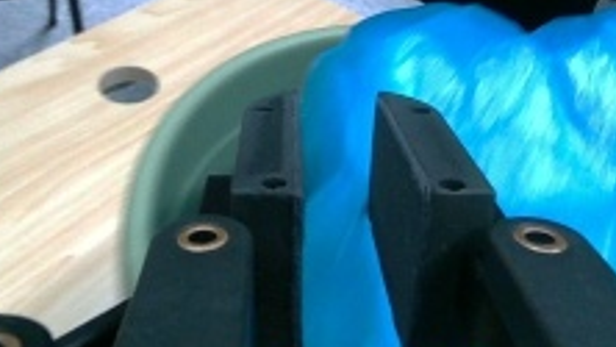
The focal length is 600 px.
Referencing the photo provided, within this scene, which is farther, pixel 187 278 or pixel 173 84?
pixel 173 84

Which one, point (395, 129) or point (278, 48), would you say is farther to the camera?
point (278, 48)

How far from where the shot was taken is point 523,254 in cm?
7.0

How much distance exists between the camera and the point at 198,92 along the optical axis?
213 mm

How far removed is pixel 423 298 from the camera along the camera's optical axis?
79 millimetres

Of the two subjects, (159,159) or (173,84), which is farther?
(173,84)

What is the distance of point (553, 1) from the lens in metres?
1.147

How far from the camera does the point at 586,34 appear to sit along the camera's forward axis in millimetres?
155

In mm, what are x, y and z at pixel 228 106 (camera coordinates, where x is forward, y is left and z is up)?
(231, 31, 26)

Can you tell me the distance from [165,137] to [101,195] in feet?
0.807

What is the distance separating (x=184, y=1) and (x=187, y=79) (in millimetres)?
123

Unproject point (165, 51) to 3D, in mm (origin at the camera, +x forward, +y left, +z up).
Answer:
(540, 131, 112)

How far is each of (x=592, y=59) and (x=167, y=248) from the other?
0.122m

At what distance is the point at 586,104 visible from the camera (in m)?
0.145

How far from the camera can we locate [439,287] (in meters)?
0.079

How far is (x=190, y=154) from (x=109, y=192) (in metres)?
0.231

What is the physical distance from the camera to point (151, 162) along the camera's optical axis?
0.188 meters
